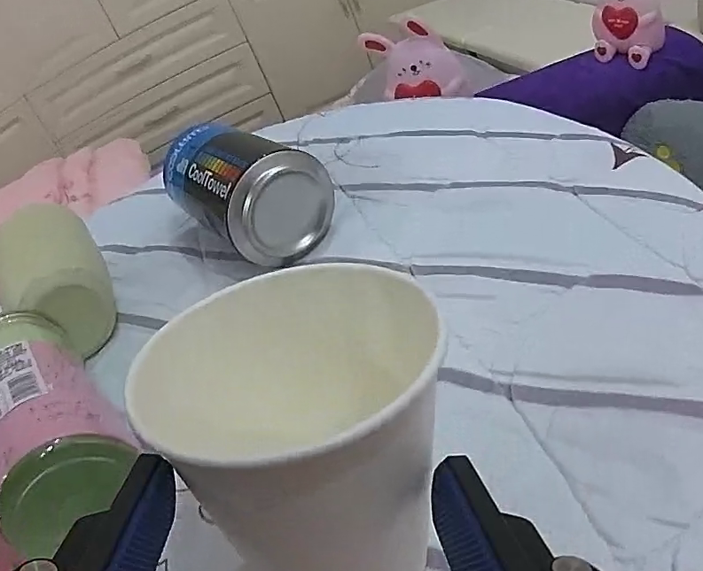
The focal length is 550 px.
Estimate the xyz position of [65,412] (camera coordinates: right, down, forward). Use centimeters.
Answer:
(-10.3, 4.5, 17.4)

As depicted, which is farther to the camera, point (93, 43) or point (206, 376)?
point (93, 43)

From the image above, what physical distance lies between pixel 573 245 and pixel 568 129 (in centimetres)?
11.7

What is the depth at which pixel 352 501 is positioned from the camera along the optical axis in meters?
0.102

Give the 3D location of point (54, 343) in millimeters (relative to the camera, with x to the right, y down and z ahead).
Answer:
(-140, 26, 231)

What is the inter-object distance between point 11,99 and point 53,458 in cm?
195.4

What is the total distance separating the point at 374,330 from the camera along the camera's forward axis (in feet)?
0.466

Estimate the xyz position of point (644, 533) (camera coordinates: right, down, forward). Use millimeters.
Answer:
(89, 71, 134)

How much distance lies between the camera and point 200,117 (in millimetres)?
1888

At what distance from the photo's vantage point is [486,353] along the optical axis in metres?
0.208

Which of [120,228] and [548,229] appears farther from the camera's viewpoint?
[120,228]

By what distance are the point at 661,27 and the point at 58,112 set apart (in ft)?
6.040

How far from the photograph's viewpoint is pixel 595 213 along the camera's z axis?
9.72 inches

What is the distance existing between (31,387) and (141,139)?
6.155ft

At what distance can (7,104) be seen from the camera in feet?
5.247

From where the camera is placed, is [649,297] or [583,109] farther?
[583,109]

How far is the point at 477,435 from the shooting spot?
182 millimetres

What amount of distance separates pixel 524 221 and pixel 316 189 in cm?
10.9

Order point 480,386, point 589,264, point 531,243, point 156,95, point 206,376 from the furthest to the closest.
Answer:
point 156,95
point 531,243
point 589,264
point 480,386
point 206,376

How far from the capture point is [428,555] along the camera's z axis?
0.154 meters

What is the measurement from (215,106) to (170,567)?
75.63 inches

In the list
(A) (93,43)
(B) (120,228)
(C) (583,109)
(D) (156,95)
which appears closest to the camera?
(B) (120,228)

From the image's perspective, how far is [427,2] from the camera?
6.307 ft
